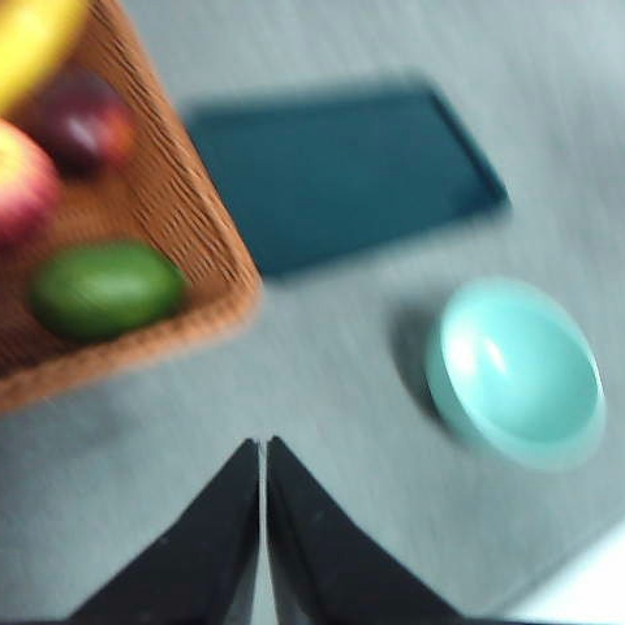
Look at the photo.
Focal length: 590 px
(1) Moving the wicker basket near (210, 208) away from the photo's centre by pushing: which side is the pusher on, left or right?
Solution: right
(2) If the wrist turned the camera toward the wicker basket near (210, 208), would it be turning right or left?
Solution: left
